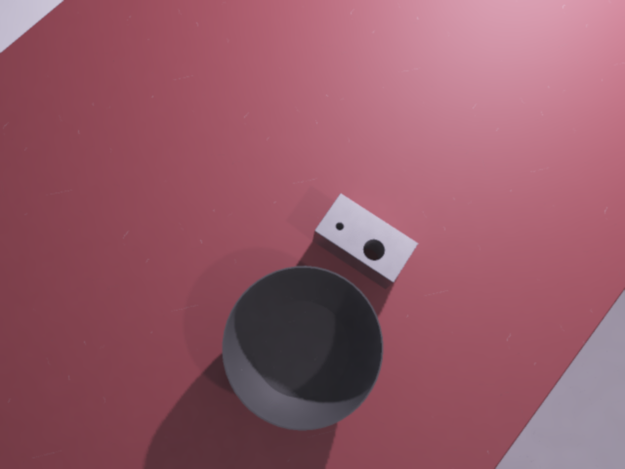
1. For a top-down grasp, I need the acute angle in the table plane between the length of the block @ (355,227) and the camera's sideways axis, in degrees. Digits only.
34
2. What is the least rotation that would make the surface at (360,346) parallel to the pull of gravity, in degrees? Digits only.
32
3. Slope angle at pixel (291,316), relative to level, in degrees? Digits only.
0
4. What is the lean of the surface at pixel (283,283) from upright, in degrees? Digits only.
24
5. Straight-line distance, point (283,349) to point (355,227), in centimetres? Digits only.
13.5
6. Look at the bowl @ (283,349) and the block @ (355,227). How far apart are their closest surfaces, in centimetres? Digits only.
2.8
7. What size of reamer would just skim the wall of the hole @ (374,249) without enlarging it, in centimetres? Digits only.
2.1
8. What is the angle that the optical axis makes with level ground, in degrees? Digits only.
75
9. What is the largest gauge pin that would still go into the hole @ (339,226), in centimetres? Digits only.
0.8
